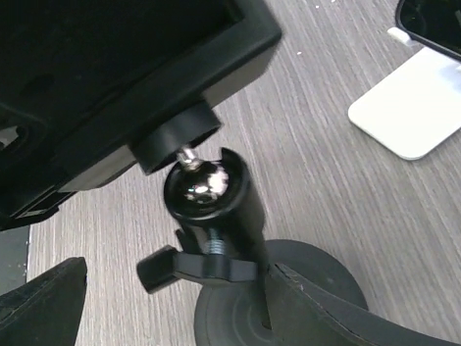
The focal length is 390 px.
**Would nudging the black phone a little to the left in the camera's view make the gap between the black phone and the gripper smaller or larger? Format: JSON**
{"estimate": "smaller"}

**Is nudging the black phone to the right in the camera frame the way to close the gap between it and the gripper? Format: JSON**
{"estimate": "no"}

